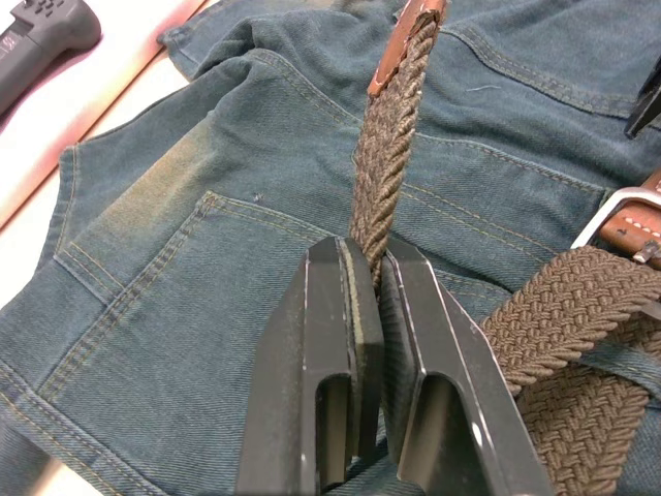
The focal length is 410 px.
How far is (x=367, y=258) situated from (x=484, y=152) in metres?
0.161

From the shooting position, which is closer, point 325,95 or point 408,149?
point 408,149

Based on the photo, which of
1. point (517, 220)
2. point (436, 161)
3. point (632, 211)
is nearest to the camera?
point (632, 211)

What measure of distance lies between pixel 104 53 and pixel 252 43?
0.167 metres

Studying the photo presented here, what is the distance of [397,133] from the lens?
81 mm

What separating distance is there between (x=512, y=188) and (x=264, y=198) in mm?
140

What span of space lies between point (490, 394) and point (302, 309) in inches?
1.21

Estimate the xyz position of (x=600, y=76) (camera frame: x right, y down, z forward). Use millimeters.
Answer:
(149, -92, 220)

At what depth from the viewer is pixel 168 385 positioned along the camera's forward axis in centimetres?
19.9

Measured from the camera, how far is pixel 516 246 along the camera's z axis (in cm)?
18.0

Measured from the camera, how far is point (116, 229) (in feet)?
0.845

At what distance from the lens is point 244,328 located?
207 mm

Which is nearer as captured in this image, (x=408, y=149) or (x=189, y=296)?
(x=408, y=149)

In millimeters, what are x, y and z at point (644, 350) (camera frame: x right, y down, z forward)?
(112, 37, 141)

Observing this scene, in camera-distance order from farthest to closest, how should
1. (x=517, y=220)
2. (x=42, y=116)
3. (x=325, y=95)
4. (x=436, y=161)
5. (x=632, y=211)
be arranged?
(x=42, y=116) → (x=325, y=95) → (x=436, y=161) → (x=517, y=220) → (x=632, y=211)

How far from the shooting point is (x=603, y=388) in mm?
135

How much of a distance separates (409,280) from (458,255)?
125 millimetres

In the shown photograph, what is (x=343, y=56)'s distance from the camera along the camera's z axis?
28.6cm

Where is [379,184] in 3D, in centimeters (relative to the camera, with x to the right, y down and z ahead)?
(1.0, -1.2, 8.1)

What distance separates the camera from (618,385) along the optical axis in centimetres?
13.6

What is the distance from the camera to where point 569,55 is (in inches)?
9.30

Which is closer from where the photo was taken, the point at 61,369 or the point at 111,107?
the point at 61,369

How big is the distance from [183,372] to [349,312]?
0.532ft
